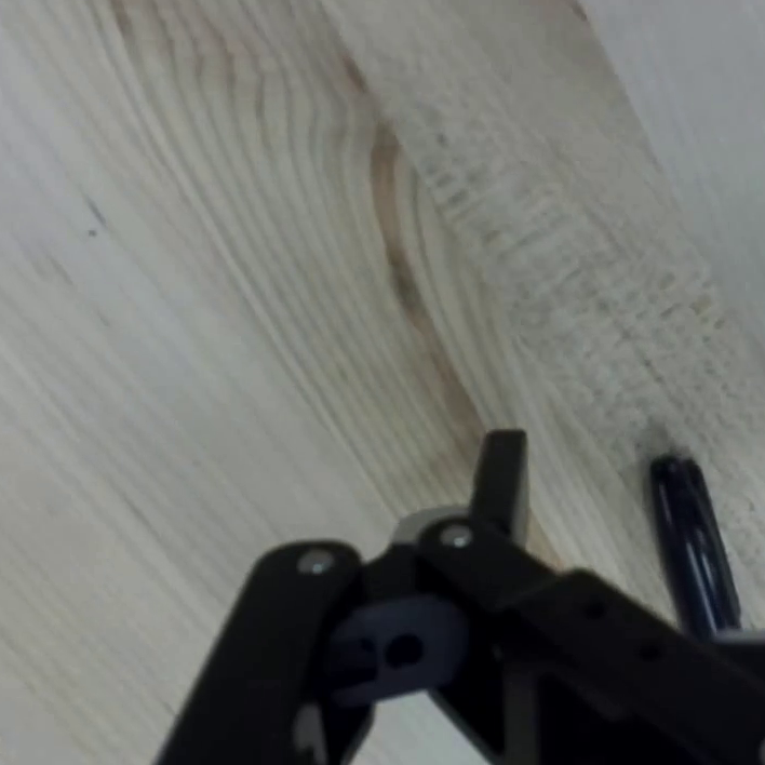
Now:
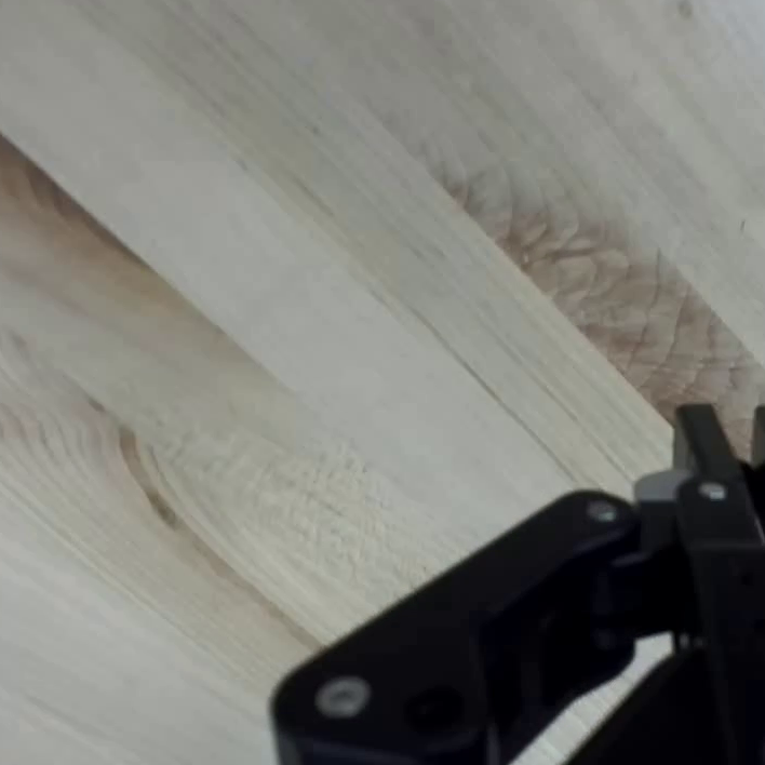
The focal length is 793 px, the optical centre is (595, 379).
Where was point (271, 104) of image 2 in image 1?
out of view
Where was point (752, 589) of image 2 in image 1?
on the gripper
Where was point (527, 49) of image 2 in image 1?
out of view
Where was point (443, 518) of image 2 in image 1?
out of view
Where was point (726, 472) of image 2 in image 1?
on the gripper
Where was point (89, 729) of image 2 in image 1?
[197, 582]
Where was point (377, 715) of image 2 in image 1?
on the gripper
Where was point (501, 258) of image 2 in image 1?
out of view
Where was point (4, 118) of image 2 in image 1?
out of view
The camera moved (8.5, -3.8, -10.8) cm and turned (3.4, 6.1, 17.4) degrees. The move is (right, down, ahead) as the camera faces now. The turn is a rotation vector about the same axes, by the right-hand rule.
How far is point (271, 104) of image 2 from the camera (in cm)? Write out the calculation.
Same point in image 1: out of view, so can't triangulate
Depth by eye ~ 25.6 cm
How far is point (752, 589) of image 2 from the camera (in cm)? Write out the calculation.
Same point in image 1: it moves with the camera, so can't triangulate
Depth by eye ~ 9.6 cm
